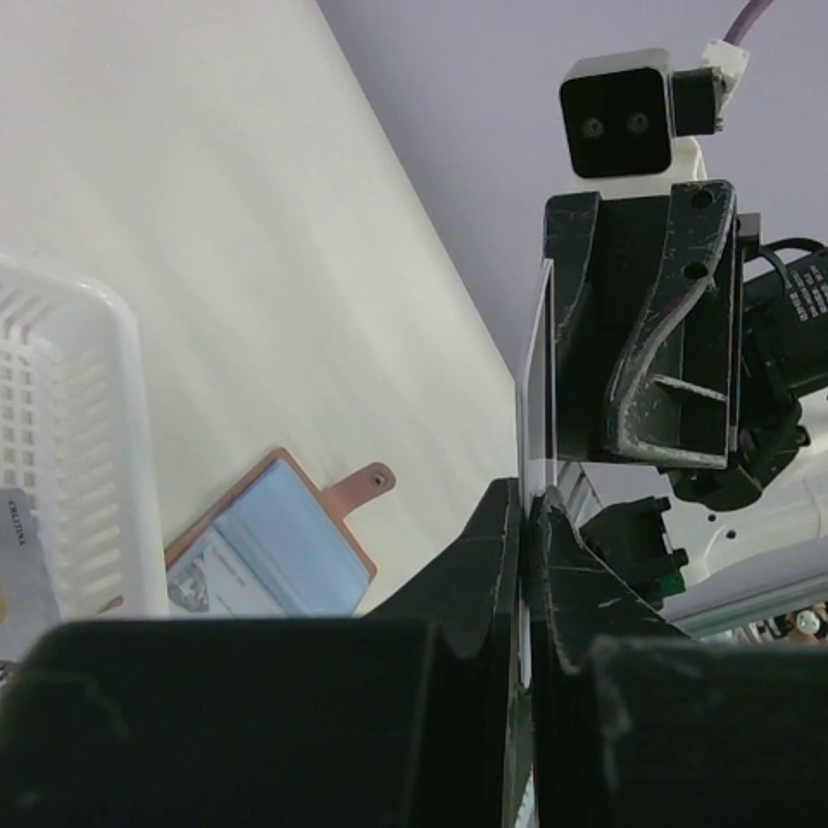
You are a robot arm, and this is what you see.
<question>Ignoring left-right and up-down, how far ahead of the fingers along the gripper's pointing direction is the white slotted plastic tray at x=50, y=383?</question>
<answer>Around 0.120 m forward.</answer>
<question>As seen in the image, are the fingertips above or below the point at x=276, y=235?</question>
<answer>The fingertips appear below the point at x=276, y=235 in the image.</answer>
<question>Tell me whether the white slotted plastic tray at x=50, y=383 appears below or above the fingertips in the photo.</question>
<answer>In the photo, the white slotted plastic tray at x=50, y=383 is above the fingertips.</answer>
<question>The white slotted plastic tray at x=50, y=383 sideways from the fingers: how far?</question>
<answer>It's 0.211 m left.</answer>
